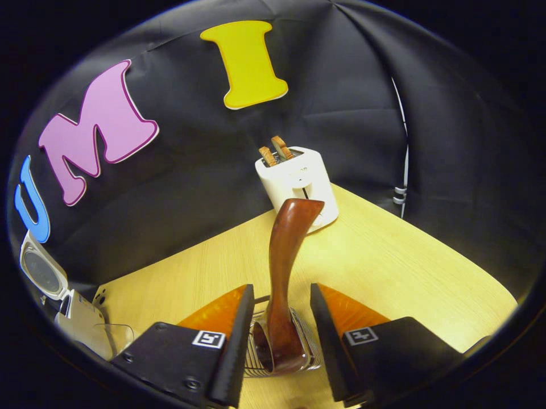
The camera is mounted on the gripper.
What's the depth to pixel <260, 246>? Use millimetres.

about 388 mm

Say the depth of pixel <306, 302>. Use millimetres.

about 224 mm

What distance is pixel <340, 224> from the camera at? Use millimetres.

about 348 mm

Pixel <372, 284> is it farther from camera than pixel <242, 143>? Return a boolean.

false

